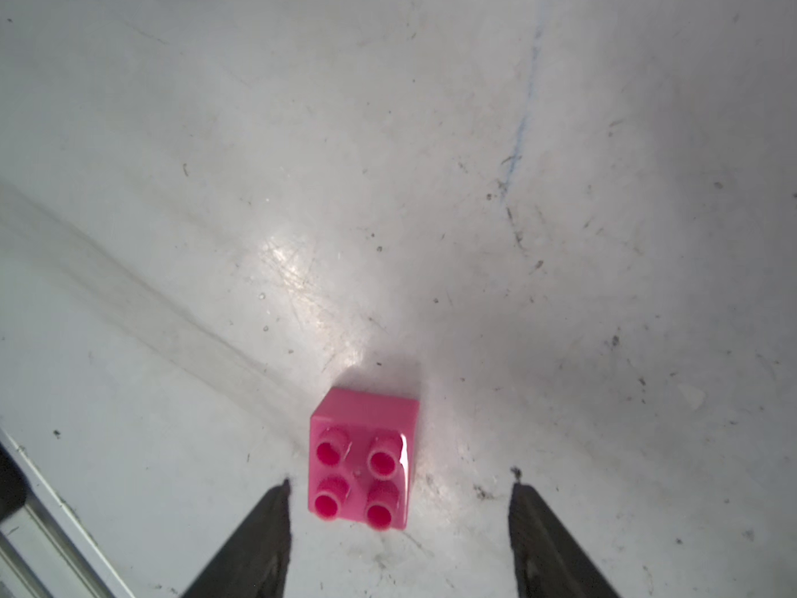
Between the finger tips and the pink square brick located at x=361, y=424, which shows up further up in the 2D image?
The pink square brick located at x=361, y=424

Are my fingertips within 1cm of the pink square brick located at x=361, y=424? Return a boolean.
False

